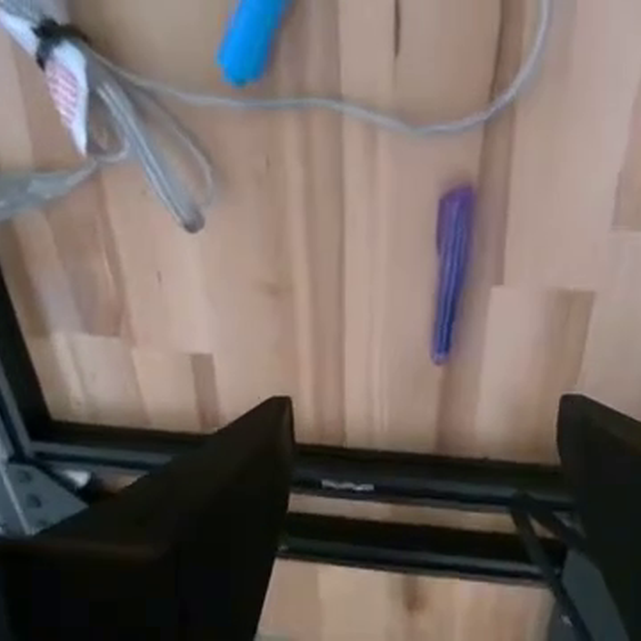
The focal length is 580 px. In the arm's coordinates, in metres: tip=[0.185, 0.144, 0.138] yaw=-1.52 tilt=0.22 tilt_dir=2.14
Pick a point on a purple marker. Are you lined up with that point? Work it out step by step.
Purple marker: at (453, 269)
Going straight down, the gripper lands at: (472, 215)
Error right in the picture ≈ -0.006 m
Error up in the picture ≈ -0.024 m
Picture right, in the arm's axes = (cos(yaw), sin(yaw)) = (cos(-1.52), sin(-1.52)) = (0.051, -0.999)
Picture up, in the arm's axes = (-sin(yaw), cos(yaw)) = (0.999, 0.051)
Move = error right * picture right + error up * picture up = -0.006 * (0.051, -0.999) + (-0.024) * (0.999, 0.051) = (-0.024, 0.005) m
Target = tip + move = (0.185, 0.144) + (-0.024, 0.005) = (0.161, 0.149) m
Length of the move = sqrt((-0.024)^2 + 0.005^2) = 0.025 m
Lined up (within 0.02 m)? 0.025 >= 0.02, so no
